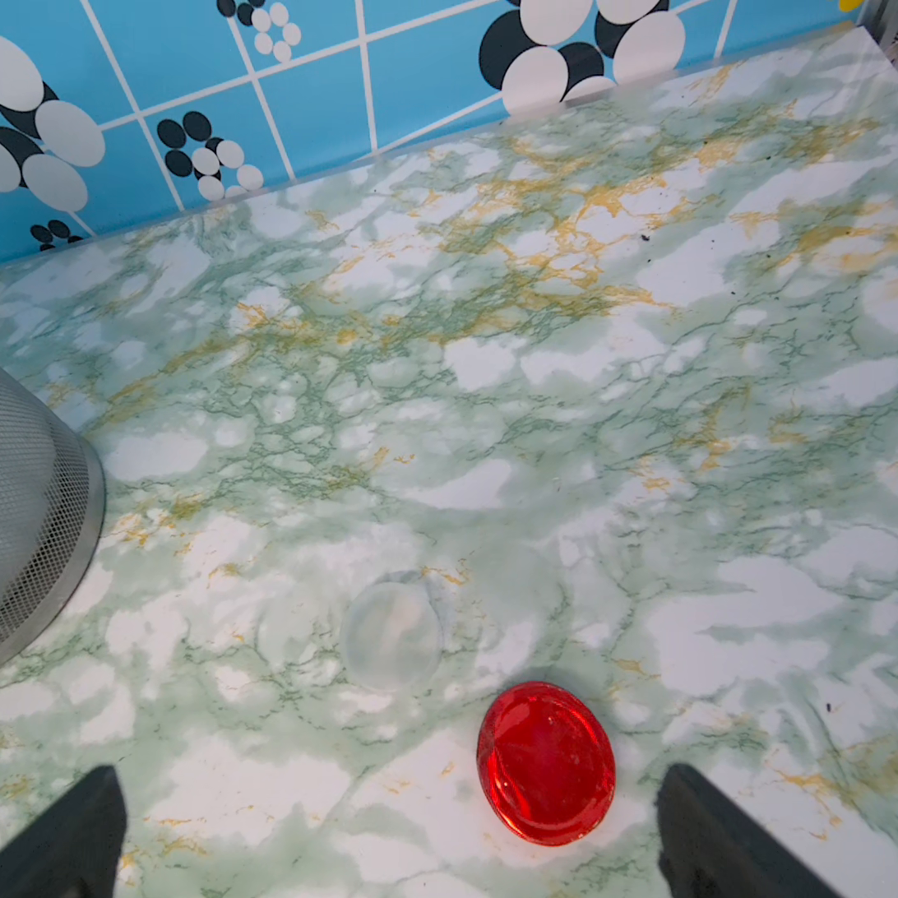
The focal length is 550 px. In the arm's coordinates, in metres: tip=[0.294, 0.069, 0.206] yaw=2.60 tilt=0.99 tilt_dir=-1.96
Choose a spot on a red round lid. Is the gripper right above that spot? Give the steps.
Red round lid: pixel (545, 755)
Spot straight below the gripper: (472, 806)
Error right in the image ≈ 0.036 m
Error up in the image ≈ 0.020 m
Image right, in the arm's axes = (cos(yaw), sin(yaw)) = (cos(2.60), sin(2.60)) = (-0.857, 0.516)
Image up, in the arm's axes = (-sin(yaw), cos(yaw)) = (-0.516, -0.857)
Move = error right × image right + error up × image up = 0.036 × (-0.857, 0.516) + 0.020 × (-0.516, -0.857) = (-0.041, 0.001) m
New position = tip + move = (0.294, 0.069) + (-0.041, 0.001) = (0.253, 0.070) m
Distance to move = √((-0.041)² + 0.001²) = 0.041 m
Lined up (within 0.02 m)? 0.041 ≥ 0.02, so no
